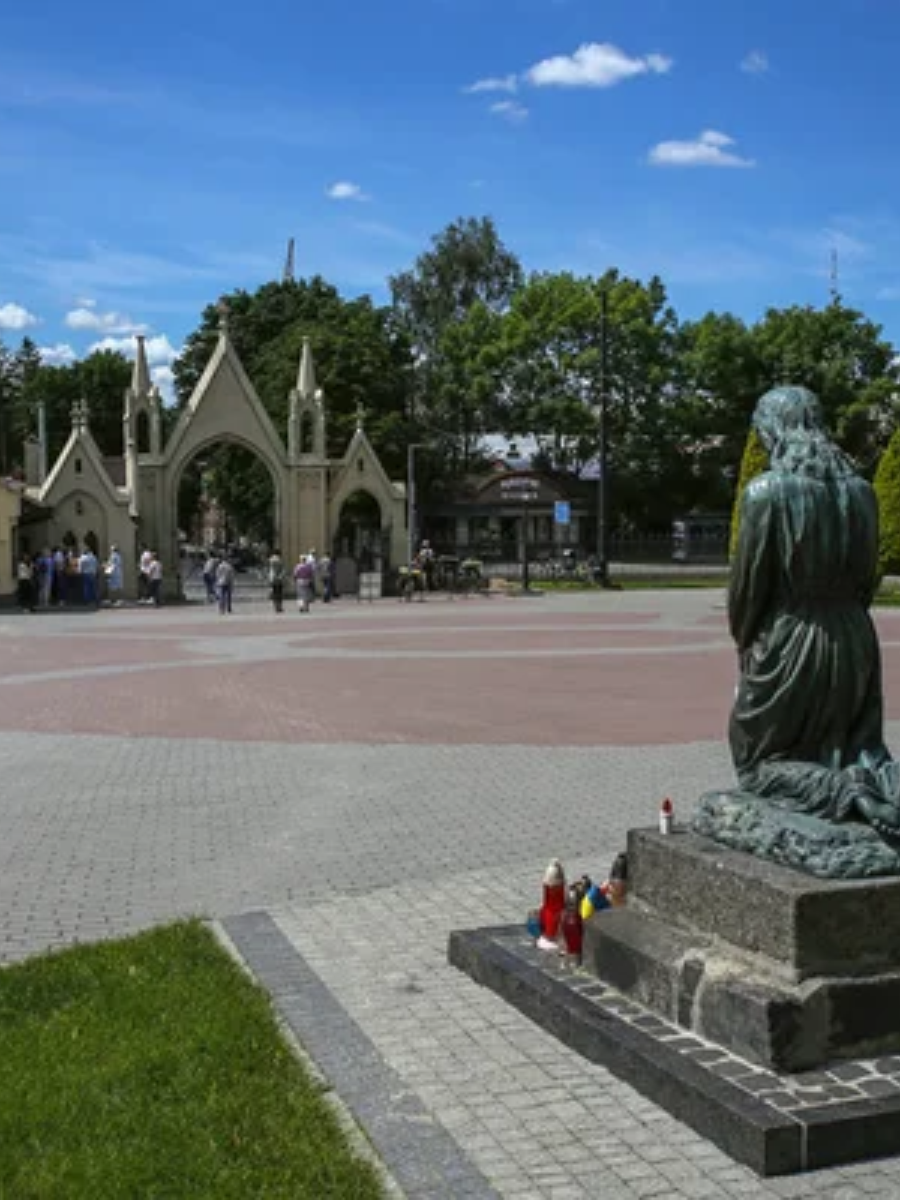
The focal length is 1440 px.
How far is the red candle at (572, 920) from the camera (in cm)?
661.3
